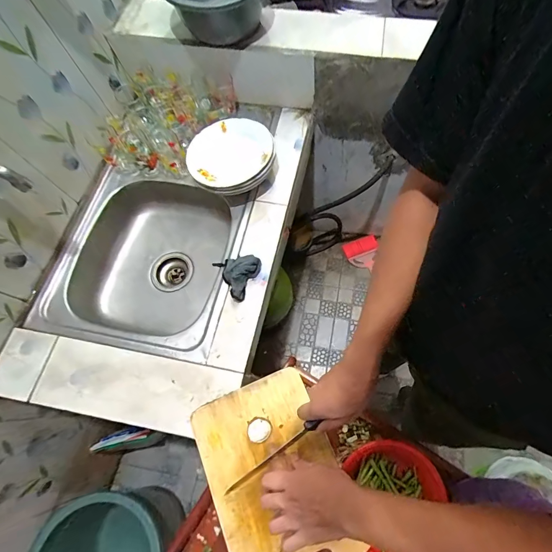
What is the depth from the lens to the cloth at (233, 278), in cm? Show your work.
Opposite edges: (217, 262), (241, 302)
Physical size across the view: about 9.9 cm
Size in pixels = sqrt((241 - 217)^2 + (302 - 262)^2) = 47 px
Focal length: about 330 px
Depth = focal length * physical size / size in pixels = 330 * 9.9 / 47 = 69.5 cm
